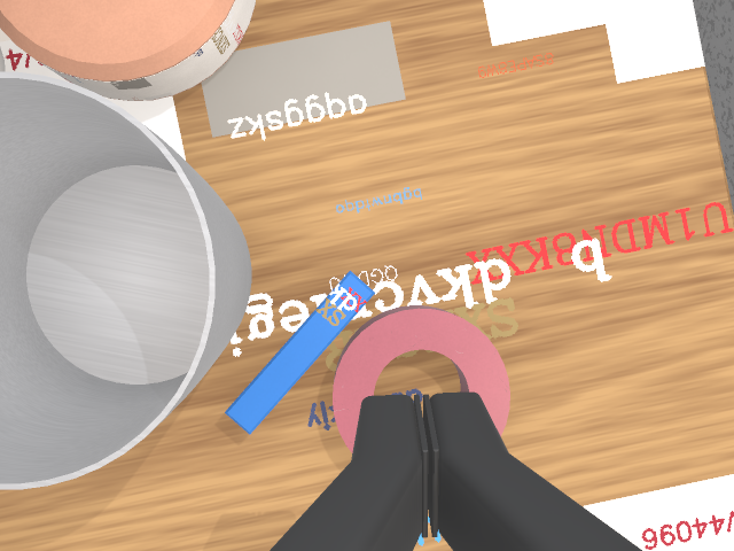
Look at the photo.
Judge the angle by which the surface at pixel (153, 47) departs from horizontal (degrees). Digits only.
2
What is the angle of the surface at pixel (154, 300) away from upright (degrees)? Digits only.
90
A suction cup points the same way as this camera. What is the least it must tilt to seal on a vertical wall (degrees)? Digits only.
88
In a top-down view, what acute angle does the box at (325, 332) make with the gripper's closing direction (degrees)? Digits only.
46
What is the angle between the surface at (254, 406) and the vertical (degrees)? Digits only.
90
